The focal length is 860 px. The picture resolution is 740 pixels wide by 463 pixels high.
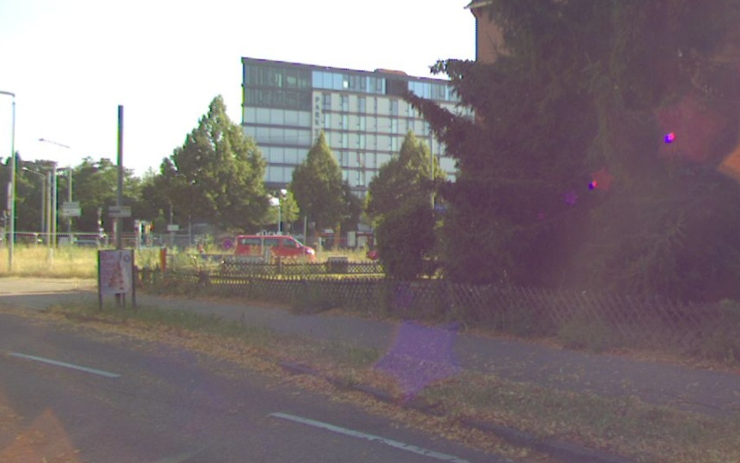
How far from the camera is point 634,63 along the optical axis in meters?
13.5

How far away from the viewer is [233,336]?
44.1 feet

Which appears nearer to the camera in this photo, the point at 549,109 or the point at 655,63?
the point at 655,63

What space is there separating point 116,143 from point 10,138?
20.6m

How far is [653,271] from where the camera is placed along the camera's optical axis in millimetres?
11372

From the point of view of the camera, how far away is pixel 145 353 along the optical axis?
1268 cm

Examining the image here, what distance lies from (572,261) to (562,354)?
3872mm

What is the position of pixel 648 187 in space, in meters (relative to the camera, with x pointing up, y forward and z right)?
(0.76, 14.75, 4.97)

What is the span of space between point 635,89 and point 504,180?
2.90m

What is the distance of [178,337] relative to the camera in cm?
1393

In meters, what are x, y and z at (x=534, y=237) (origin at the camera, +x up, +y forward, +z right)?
(-0.09, 13.56, 2.66)

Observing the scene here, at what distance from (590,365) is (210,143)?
74975mm

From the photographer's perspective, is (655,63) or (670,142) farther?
(655,63)

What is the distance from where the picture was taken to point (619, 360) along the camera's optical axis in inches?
404

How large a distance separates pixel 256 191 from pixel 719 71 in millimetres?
68382

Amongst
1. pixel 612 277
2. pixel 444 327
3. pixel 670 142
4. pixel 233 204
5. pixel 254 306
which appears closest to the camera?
pixel 670 142

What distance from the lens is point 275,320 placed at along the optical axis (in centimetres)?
1670

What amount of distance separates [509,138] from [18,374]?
9.54 m

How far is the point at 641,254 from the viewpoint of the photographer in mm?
12386

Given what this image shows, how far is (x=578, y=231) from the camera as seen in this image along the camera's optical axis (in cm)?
1461

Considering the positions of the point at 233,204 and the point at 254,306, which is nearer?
the point at 254,306

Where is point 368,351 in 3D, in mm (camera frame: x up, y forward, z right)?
(-1563, 11579, 11)

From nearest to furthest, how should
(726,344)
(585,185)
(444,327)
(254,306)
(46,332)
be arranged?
1. (726,344)
2. (444,327)
3. (585,185)
4. (46,332)
5. (254,306)
